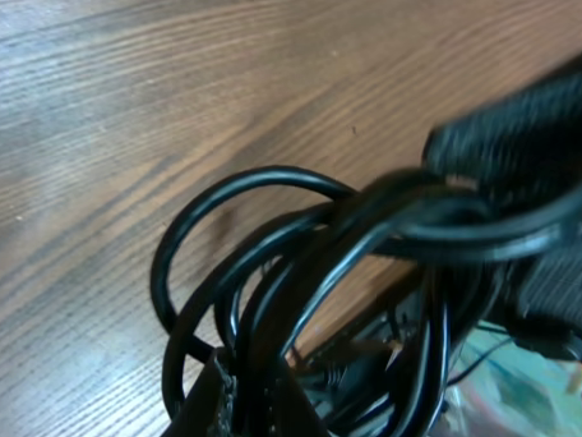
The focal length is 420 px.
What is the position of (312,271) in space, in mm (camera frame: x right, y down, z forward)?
(4, 11, 90)

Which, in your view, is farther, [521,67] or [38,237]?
[521,67]

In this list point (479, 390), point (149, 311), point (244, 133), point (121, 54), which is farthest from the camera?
point (479, 390)

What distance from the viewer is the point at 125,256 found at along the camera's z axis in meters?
0.257

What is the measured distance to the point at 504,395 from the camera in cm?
133.4

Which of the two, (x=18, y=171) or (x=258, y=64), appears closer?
(x=18, y=171)

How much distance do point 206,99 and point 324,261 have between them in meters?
0.217

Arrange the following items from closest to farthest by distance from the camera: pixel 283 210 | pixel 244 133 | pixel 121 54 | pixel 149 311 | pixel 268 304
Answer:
pixel 268 304
pixel 121 54
pixel 149 311
pixel 244 133
pixel 283 210

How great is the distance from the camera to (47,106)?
0.720 ft

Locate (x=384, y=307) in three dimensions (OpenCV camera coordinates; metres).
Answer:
(0.087, 0.083, 0.397)

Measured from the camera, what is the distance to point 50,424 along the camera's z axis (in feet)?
0.790

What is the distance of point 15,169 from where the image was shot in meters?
0.214

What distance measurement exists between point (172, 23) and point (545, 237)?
243 millimetres

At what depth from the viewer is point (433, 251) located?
0.317 ft

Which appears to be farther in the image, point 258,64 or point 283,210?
point 283,210

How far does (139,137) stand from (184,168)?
3.6 cm

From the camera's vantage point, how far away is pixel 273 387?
7.3cm

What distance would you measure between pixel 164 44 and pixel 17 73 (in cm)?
8.7

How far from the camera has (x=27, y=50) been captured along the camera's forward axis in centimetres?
21.1

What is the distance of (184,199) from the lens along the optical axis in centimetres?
27.7

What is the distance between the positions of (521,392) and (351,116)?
49.86 inches

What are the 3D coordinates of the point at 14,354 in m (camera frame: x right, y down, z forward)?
(-0.160, 0.079, 0.224)

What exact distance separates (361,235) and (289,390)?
3.6 centimetres
